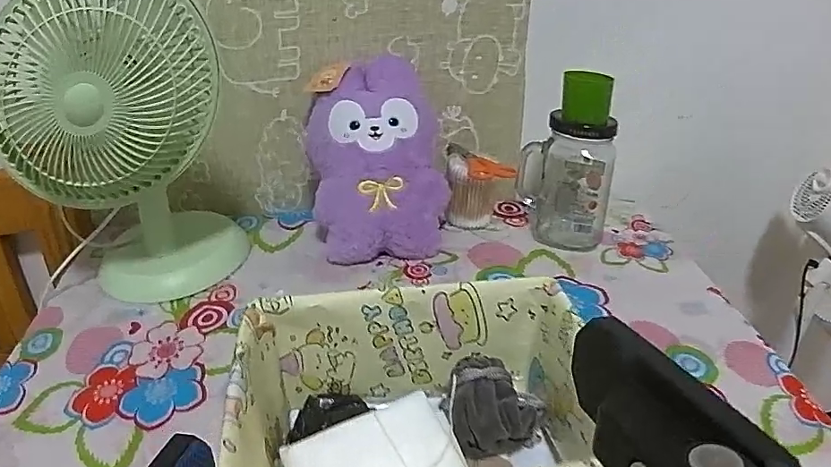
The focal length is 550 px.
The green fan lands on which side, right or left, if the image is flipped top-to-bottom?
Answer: Left.
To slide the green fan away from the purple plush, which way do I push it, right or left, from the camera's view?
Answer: Left.
